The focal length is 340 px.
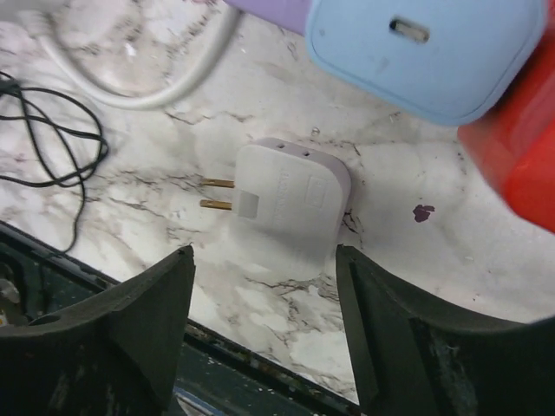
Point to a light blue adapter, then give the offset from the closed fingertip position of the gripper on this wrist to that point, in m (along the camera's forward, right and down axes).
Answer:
(425, 52), offset (-0.083, 0.034, -0.051)

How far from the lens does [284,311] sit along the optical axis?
0.692ft

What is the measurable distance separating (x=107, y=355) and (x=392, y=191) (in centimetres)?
12.6

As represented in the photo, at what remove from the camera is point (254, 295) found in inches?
8.49

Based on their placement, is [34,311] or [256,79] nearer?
[256,79]

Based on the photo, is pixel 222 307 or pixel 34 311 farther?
pixel 34 311

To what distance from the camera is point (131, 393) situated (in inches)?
3.33

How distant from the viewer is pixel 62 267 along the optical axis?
305mm

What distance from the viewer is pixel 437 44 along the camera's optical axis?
0.065 metres

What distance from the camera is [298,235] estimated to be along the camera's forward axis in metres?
0.164

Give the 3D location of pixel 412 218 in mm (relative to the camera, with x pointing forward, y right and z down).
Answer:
(155, 60, 4)

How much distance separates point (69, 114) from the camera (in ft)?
0.722

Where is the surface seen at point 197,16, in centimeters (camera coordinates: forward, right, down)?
(15.9, -3.9, -9.2)

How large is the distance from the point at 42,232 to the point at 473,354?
0.339 meters

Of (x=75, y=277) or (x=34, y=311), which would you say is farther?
(x=34, y=311)

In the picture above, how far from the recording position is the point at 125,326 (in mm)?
81

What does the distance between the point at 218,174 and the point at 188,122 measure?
3.2 centimetres

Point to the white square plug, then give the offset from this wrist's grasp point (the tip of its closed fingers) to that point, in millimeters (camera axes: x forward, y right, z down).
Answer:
(286, 204), offset (11, 9, -22)
